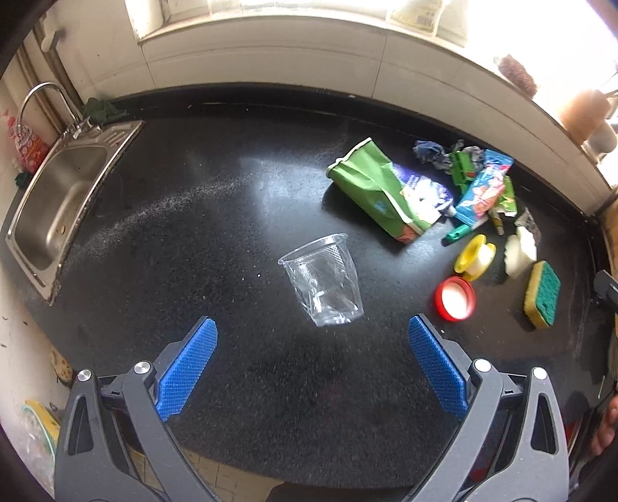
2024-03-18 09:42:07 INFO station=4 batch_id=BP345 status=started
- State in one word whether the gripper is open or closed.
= Open
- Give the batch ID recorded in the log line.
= BP345
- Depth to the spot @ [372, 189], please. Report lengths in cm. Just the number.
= 24.3
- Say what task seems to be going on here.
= The gripper seems to be about to pick up a clear plastic cup from a cluttered black counter.
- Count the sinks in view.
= There is one sink.
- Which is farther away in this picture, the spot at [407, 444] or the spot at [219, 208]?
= spot at [219, 208]
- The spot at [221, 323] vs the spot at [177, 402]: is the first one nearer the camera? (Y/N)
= N.
